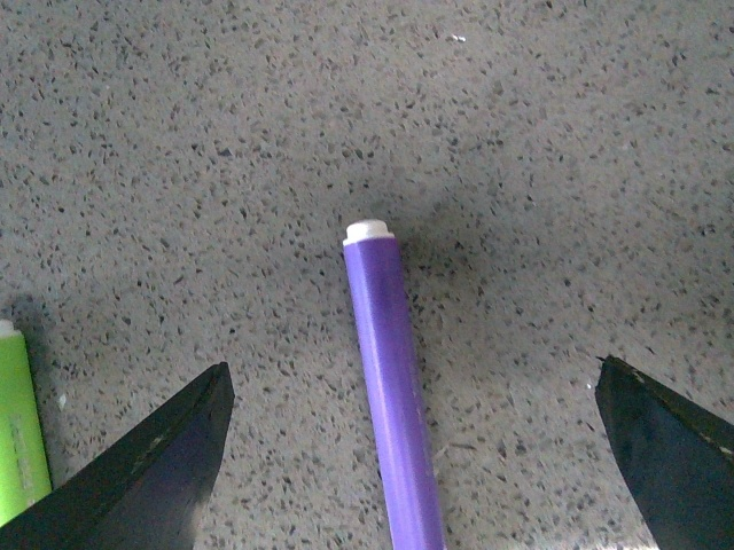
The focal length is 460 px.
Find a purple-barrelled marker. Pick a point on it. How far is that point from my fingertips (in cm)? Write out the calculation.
Where the fingertips would meet: at (406, 378), depth ≈ 10.2 cm
Purple-barrelled marker: at (371, 245), depth ≈ 13.3 cm
Ahead = object depth − fingertip depth = 13.3 − 10.2 = 3.1 cm
Right of the fingertips ≈ -0.8 cm
Down from the fingertips ≈ -3.2 cm
Straight-line distance = √(ahead² + right² + down²) = √(3.1² + (-0.8)² + (-3.2)²) = 4.5 cm
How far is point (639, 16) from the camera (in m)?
0.140
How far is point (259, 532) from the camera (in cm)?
14.1
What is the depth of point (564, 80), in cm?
14.1
